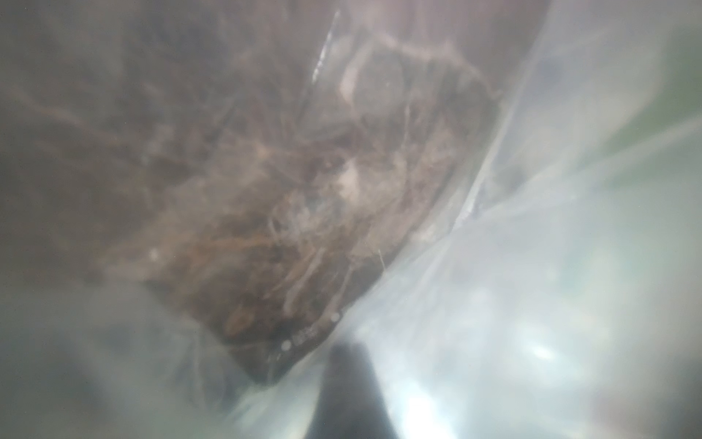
**Is the distance from the camera to point [371, 353] greater than the distance to point [355, 414]?**
Yes.

**Out of point [333, 395] and point [392, 414], which is closer in?**
point [333, 395]

**What's the length of the vector from point [361, 411] to point [335, 419], in mm? Roughly is fine.**
7

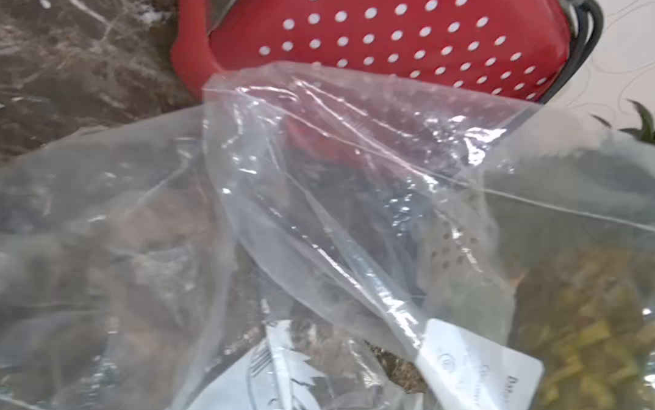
**Is the distance from the camera to point [52, 47] greater than the distance to point [409, 78]?**
No.

**Out of point [174, 63] and point [229, 366], which is closer in?**
point [229, 366]

**What's the length of the vector from point [229, 366] to point [52, 47], in mm? Roughly is fine.**
208

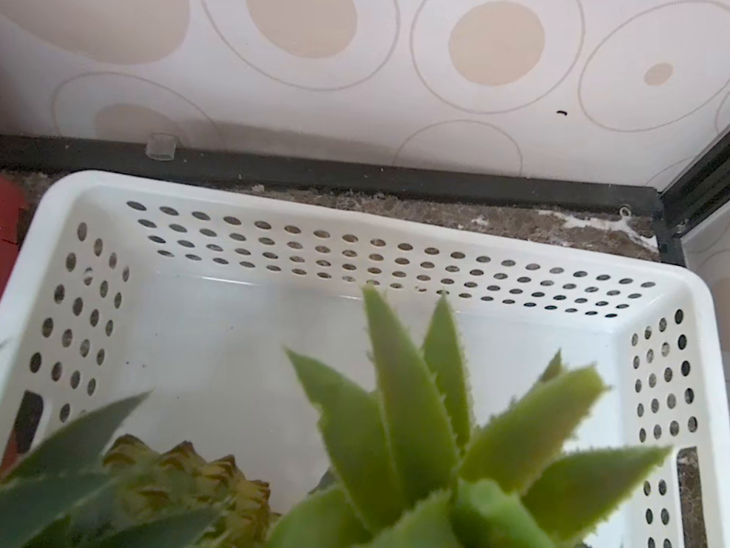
**Is the distance from the camera to point [714, 217] greater than the distance to point [41, 226]?**
Yes.

**Out of point [689, 494] and point [662, 53], which is closer in?**
point [689, 494]

**What's the length of the vector from point [714, 217] to point [689, 494], in mm? Roughly is fine.**
246

